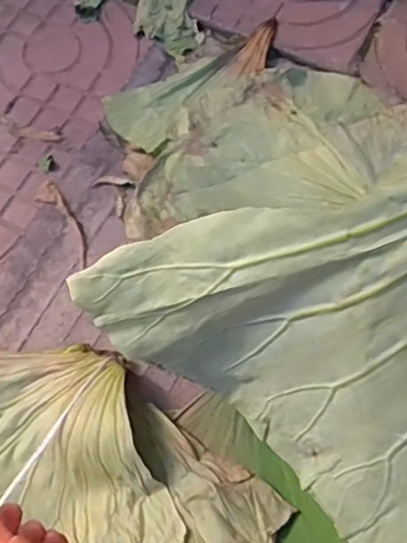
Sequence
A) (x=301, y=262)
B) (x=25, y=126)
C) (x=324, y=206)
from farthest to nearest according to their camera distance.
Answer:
(x=25, y=126)
(x=324, y=206)
(x=301, y=262)

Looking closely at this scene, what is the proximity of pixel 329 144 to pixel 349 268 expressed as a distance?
58.1cm

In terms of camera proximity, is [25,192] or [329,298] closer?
[329,298]

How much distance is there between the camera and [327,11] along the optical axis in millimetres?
972

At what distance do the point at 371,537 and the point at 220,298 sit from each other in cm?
19.4

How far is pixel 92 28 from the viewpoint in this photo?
3.315ft

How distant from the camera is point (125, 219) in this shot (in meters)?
0.860

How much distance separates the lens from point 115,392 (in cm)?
72.9

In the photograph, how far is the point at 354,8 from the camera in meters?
0.971

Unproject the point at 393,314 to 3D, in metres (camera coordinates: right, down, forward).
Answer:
(0.103, 0.023, 0.334)

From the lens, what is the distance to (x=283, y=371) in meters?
0.415

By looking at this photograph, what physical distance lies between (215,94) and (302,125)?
153 mm

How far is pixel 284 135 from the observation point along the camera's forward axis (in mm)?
886

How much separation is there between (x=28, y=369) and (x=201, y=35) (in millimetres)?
616

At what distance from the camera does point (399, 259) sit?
32.1cm

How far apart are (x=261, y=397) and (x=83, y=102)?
0.677 metres

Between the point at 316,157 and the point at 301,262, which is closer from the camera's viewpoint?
the point at 301,262

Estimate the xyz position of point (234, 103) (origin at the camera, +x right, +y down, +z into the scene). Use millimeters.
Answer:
(48, -263, 936)

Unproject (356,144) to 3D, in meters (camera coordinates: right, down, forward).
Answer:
(0.223, -0.186, 0.883)

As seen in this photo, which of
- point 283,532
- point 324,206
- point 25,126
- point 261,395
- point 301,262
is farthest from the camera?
point 25,126

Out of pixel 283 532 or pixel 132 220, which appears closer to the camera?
pixel 283 532

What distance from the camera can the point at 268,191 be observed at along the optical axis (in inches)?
34.42

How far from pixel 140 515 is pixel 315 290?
470 mm
